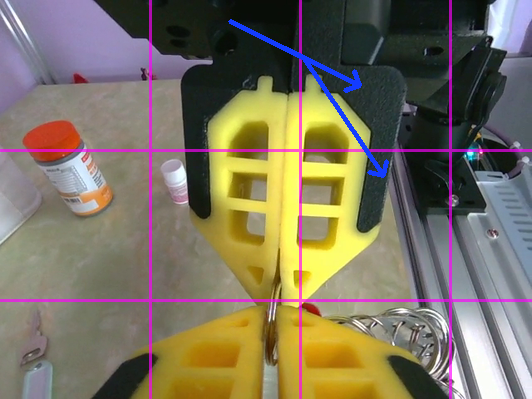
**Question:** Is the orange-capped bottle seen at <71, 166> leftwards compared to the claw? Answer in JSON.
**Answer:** {"value": true}

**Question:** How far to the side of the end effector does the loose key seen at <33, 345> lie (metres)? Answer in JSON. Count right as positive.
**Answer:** {"right_m": -0.213}

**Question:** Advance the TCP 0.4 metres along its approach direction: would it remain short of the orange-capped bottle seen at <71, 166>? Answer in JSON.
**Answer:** {"value": false}

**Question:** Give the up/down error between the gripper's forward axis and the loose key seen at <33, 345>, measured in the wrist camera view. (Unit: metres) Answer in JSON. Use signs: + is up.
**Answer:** {"up_m": -0.184}

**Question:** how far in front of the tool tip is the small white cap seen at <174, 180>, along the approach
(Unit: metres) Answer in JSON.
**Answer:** {"value_m": 0.273}

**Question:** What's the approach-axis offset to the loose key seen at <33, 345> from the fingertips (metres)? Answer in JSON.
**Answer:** {"value_m": 0.117}

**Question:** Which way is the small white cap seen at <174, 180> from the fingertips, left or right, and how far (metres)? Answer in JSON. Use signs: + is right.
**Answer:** {"right_m": -0.113}

